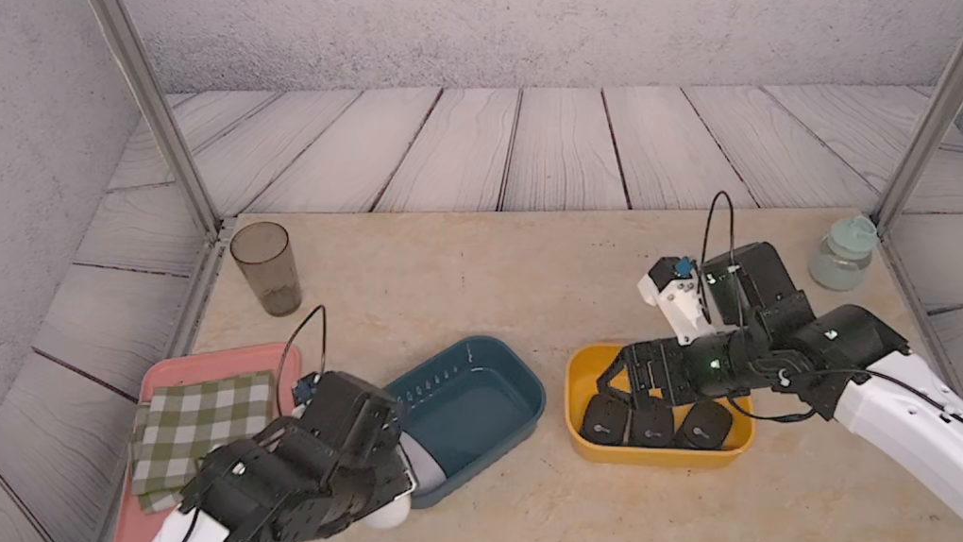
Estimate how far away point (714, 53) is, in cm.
104.3
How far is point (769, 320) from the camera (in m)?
0.595
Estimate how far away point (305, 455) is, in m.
0.562
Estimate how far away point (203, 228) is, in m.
1.256
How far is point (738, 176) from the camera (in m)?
1.220
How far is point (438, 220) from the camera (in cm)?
124.8
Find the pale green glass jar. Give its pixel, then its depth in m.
(837, 263), 1.091 m
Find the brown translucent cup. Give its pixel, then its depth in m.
(261, 250), 1.020 m
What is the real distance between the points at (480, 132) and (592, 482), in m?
0.564
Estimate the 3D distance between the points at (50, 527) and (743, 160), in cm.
111.3
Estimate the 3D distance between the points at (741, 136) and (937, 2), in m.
0.313
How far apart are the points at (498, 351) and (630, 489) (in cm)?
25.2
